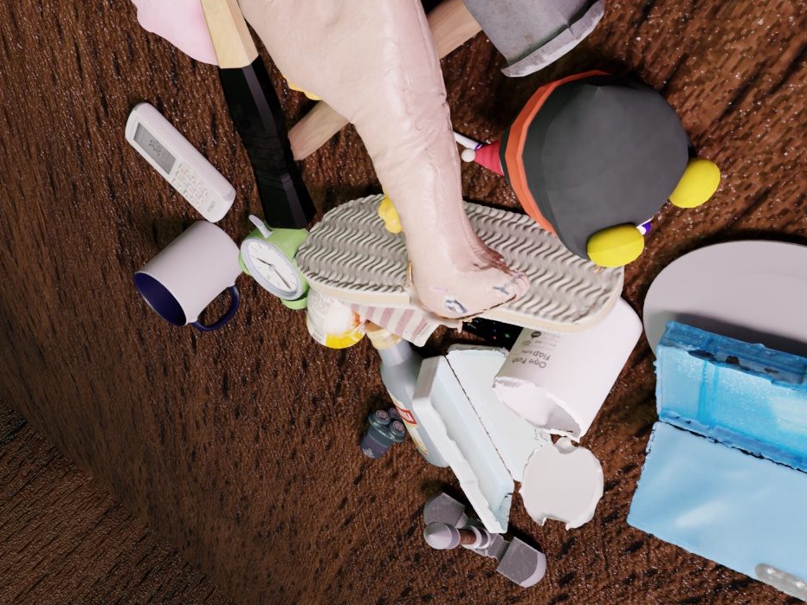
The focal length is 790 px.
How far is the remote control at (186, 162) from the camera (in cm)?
82.3
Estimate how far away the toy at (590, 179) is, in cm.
47.0
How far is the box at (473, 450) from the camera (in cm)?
75.9
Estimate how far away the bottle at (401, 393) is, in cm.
79.6
